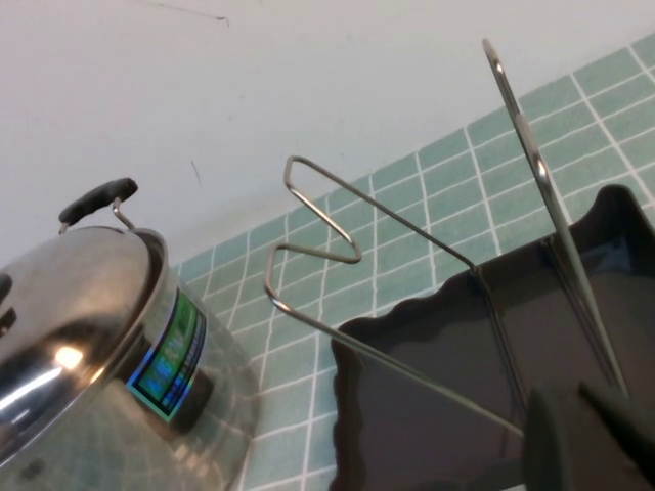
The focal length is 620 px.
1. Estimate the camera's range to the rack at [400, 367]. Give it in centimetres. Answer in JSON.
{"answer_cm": 41.5}
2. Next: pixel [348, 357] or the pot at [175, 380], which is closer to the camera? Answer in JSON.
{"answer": "pot at [175, 380]"}
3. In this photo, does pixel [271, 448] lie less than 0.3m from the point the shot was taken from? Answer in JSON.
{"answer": false}
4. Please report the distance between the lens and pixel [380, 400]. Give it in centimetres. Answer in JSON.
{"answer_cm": 40.5}
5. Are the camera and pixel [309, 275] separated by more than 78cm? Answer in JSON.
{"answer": false}
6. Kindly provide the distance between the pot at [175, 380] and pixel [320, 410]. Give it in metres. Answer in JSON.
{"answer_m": 0.108}
